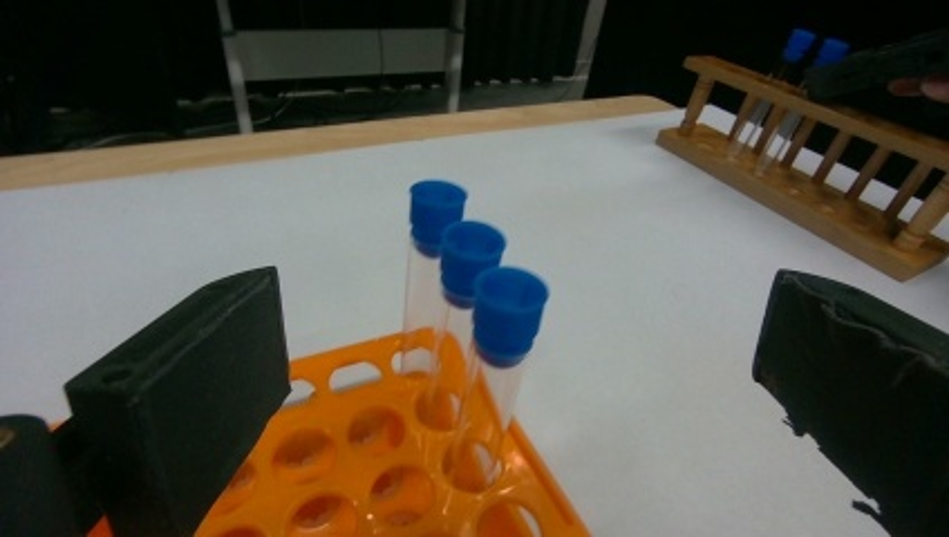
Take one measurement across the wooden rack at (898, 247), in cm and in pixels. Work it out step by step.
True size ~ 21.4 cm
Edges: (682, 121), (940, 217)
Size in pixels = sqrt((940 - 682)**2 + (217 - 121)**2) = 275 px
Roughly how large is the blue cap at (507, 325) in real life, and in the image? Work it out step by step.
True size ~ 2.3 cm
Edges: (505, 366), (512, 268)
Size in pixels = sqrt((512 - 505)**2 + (366 - 268)**2) = 98 px
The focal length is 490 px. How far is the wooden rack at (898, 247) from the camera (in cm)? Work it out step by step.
Distance from the camera = focal length * true size / size in pixels = 490 * 21.4 / 275 = 38.1 cm
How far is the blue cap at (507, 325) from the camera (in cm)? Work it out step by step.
Distance from the camera = focal length * true size / size in pixels = 490 * 2.3 / 98 = 11.5 cm
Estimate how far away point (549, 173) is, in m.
0.416
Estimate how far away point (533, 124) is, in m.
0.552
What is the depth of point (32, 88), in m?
1.487
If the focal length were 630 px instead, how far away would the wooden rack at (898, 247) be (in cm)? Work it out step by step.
Distance from the camera = focal length * true size / size in pixels = 630 * 21.4 / 275 = 49.0 cm
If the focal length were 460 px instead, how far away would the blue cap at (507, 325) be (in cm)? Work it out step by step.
Distance from the camera = focal length * true size / size in pixels = 460 * 2.3 / 98 = 10.8 cm
